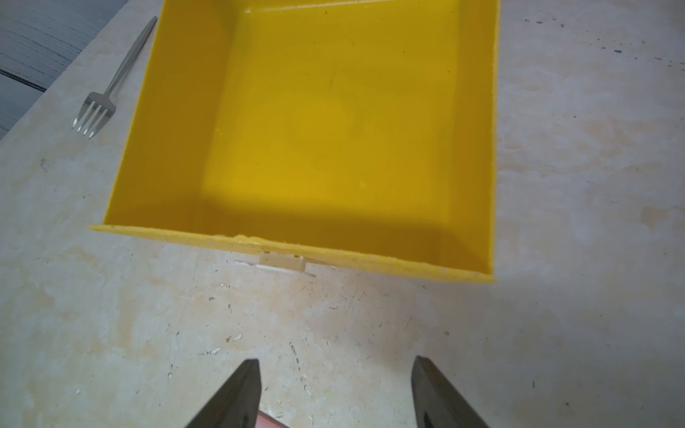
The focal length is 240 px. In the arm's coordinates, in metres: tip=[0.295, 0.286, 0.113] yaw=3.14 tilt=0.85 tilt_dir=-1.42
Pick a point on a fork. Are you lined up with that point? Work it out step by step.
Fork: at (94, 111)
Spot straight below the gripper: (361, 347)
Offset right in the image ≈ -0.345 m
Offset up in the image ≈ 0.262 m
Image right, in the arm's axes = (cos(yaw), sin(yaw)) = (cos(3.14), sin(3.14)) = (-1.000, 0.002)
Image up, in the arm's axes = (-sin(yaw), cos(yaw)) = (-0.002, -1.000)
Move = offset right · image right + offset up · image up = -0.345 · (-1.000, 0.002) + 0.262 · (-0.002, -1.000) = (0.344, -0.263) m
Target = tip + move = (0.295, 0.286) + (0.344, -0.263) = (0.639, 0.023) m
Length of the move = √(0.344² + (-0.263)²) = 0.433 m
Lined up (within 0.02 m)? 0.433 ≥ 0.02, so no
